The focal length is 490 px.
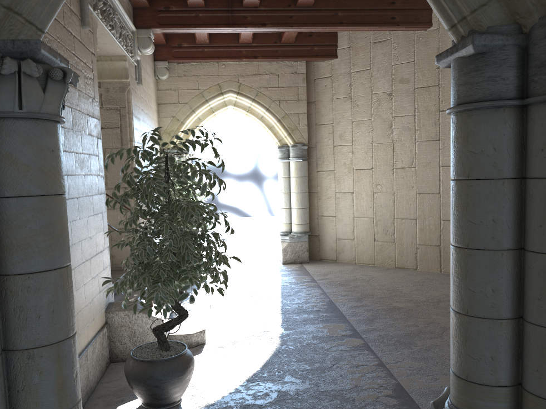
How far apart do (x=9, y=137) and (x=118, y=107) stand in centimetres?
370

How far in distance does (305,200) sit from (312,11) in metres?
2.70

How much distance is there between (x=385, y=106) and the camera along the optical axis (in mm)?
6647

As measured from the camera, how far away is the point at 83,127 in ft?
10.6

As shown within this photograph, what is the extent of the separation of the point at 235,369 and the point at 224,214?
117 centimetres

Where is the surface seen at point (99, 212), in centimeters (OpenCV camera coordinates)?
(-124, 6, 352)

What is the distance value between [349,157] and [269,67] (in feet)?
5.64

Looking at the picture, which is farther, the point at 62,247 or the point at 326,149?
the point at 326,149

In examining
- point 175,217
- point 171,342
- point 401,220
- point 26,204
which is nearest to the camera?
point 26,204

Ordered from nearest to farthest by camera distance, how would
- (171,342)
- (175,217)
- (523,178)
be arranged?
(523,178)
(175,217)
(171,342)

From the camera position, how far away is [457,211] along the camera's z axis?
1693 mm

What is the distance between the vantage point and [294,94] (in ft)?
23.5

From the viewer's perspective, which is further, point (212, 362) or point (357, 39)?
point (357, 39)

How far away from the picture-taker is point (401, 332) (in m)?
4.00

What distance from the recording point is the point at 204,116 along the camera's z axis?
7227mm

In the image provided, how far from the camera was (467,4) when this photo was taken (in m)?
1.57

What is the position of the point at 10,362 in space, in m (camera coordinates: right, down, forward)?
(-0.80, 0.48, 1.47)

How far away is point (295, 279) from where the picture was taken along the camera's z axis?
6.20m

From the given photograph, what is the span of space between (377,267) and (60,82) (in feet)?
18.9

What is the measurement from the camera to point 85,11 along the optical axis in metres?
3.32

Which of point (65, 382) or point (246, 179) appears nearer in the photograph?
point (65, 382)

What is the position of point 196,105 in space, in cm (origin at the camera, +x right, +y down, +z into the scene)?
(-108, -140, 705)

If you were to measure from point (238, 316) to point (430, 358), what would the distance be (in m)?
1.88
